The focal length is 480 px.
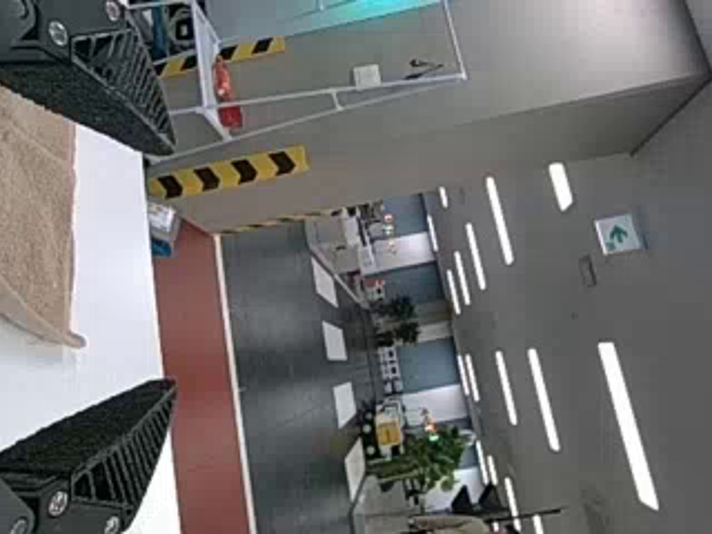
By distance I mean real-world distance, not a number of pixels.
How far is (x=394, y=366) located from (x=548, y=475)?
4.520 m

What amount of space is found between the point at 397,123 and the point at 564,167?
2351 mm

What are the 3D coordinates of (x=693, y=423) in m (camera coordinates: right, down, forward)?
(2.019, 0.941, 2.839)

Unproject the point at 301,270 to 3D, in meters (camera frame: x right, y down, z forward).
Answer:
(-0.683, 0.043, 6.097)

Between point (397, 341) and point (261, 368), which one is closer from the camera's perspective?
point (261, 368)

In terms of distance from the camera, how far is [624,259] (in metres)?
3.303

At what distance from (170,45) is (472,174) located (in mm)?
1808

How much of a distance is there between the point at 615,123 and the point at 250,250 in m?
2.759

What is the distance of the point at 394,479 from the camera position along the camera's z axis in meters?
7.994

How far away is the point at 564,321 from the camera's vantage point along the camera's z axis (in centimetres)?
476.8

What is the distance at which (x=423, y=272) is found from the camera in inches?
410.22

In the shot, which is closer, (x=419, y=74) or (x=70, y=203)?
(x=70, y=203)

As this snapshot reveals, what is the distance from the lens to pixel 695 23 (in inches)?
86.15

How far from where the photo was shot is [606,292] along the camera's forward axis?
3677 millimetres

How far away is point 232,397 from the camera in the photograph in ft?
9.696

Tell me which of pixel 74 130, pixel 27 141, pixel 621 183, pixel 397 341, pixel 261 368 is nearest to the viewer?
pixel 27 141

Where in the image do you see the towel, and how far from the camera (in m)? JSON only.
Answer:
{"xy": [23, 210], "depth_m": 0.410}

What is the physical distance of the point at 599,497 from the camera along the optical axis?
4711 mm
